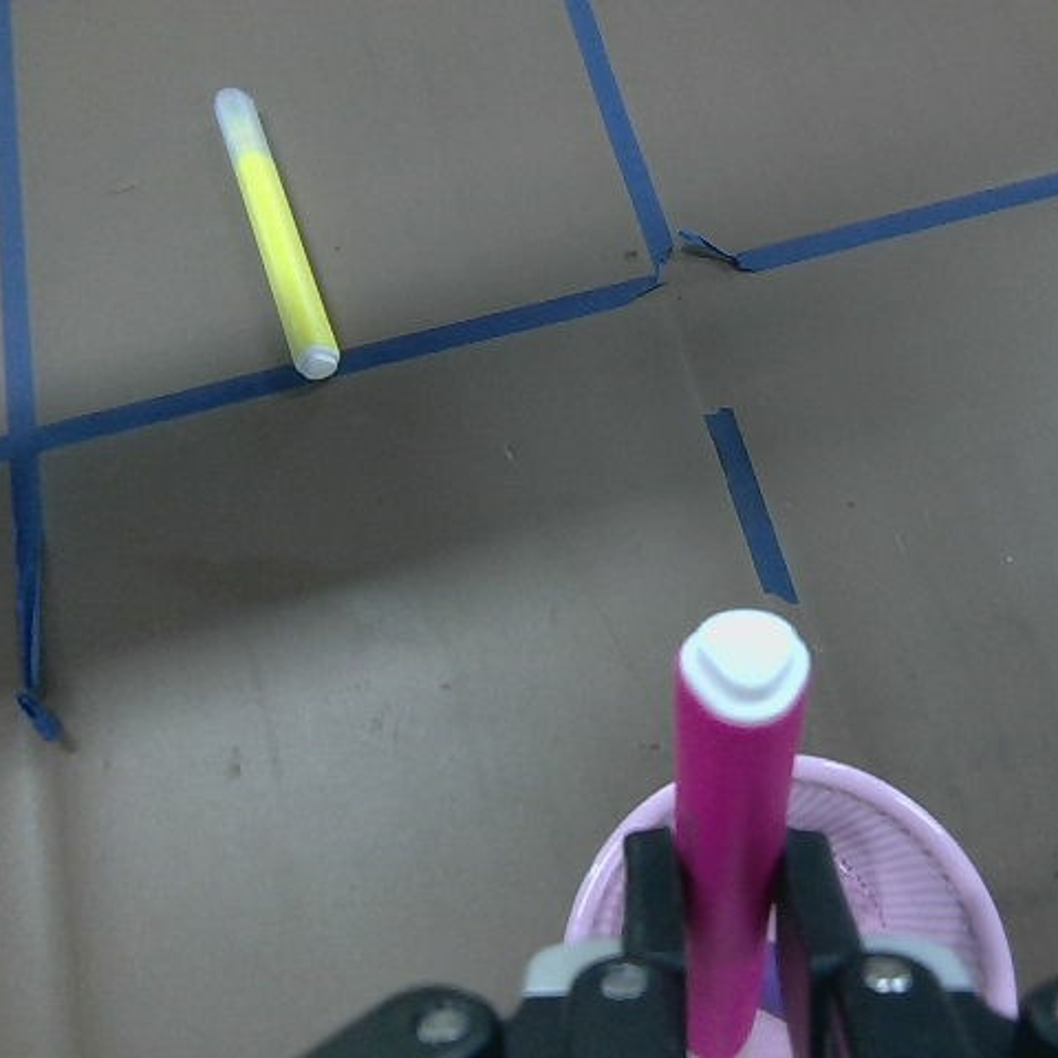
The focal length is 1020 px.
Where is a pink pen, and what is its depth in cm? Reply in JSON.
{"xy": [741, 673], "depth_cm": 11.8}
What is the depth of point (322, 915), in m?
0.301
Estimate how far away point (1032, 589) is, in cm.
33.2
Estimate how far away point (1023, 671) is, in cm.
32.2
